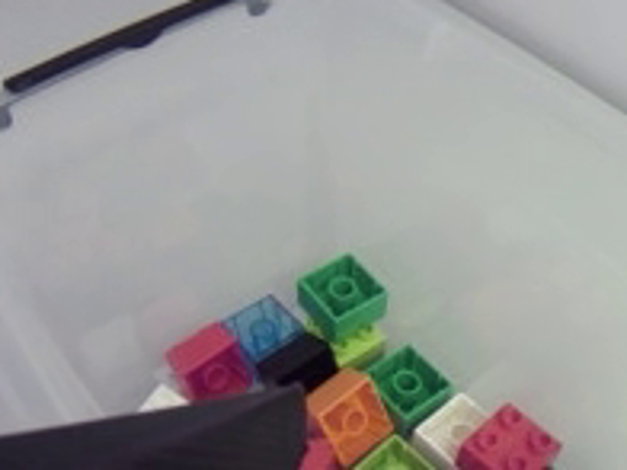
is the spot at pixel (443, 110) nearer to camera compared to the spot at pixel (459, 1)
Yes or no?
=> yes
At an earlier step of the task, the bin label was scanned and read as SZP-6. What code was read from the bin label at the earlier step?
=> The code was SZP-6.
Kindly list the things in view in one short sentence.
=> Toy bricks in several colours, a translucent plastic container and part of a dark gripper are in view.
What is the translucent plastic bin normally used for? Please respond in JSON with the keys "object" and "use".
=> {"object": "translucent plastic bin", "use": "storing and carrying items"}
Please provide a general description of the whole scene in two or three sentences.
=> The view looks down into a translucent plastic container with a loose group of colourful toy building bricks gathered in its lower part. Some of the bricks lie with their hollow undersides showing, while a dark gripper part extends in from the lower left. Much of the container's pale interior is empty.
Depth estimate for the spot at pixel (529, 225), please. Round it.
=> 25 cm
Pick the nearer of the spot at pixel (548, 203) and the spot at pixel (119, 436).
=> the spot at pixel (119, 436)
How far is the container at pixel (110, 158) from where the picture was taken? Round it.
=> 27 cm
